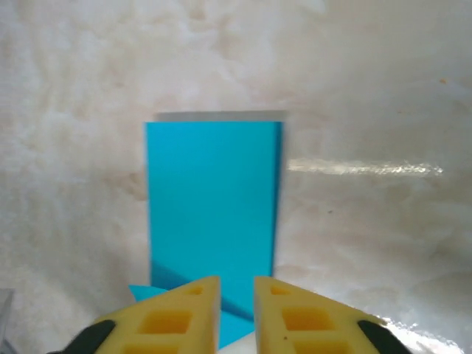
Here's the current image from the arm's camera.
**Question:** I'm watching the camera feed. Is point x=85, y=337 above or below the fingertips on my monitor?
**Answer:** below

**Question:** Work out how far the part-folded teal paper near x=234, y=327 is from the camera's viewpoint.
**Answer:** 6.3 inches

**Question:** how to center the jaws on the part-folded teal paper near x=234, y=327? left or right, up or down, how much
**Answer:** 0.0 inches left and 2.8 inches down

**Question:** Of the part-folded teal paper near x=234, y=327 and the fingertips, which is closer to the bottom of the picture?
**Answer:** the part-folded teal paper near x=234, y=327

